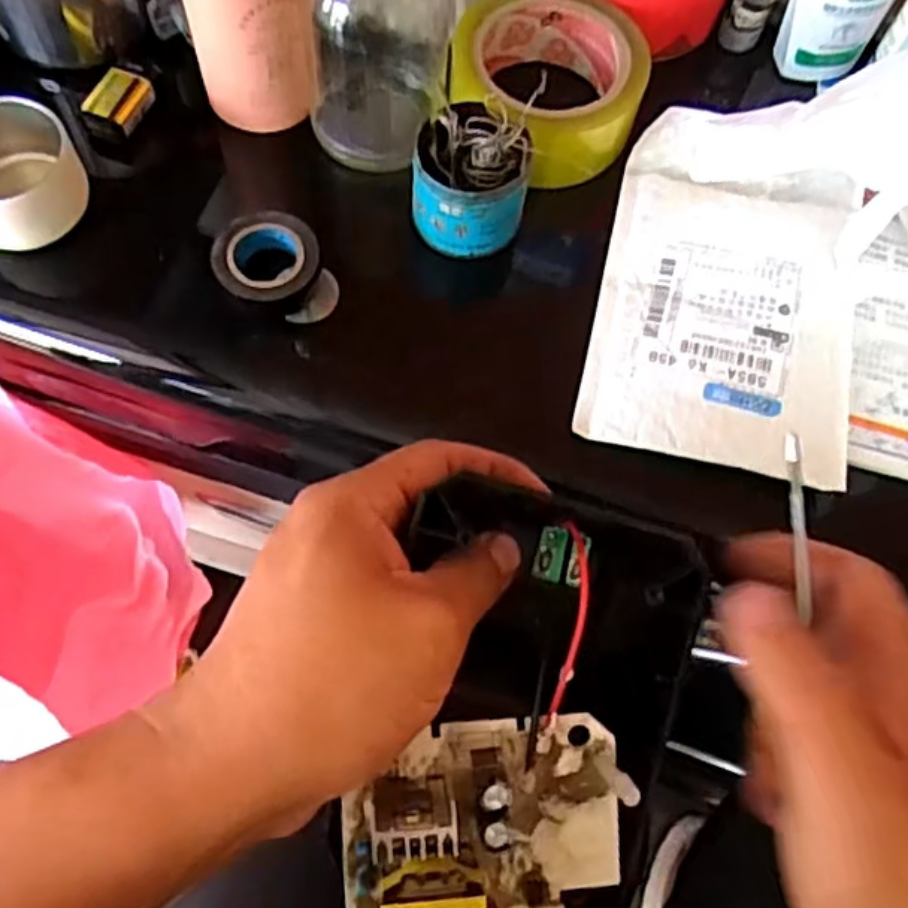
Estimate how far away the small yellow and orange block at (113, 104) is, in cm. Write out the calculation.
Opposite edges: (140, 73), (96, 136)
Physical size ~ 4.2 cm
Apparent size = sqrt((140 - 96)**2 + (136 - 73)**2) = 77 px
Focal length ~ 870 px
Distance from the camera = focal length * physical size / apparent size = 870 * 4.2 / 77 = 47.5 cm
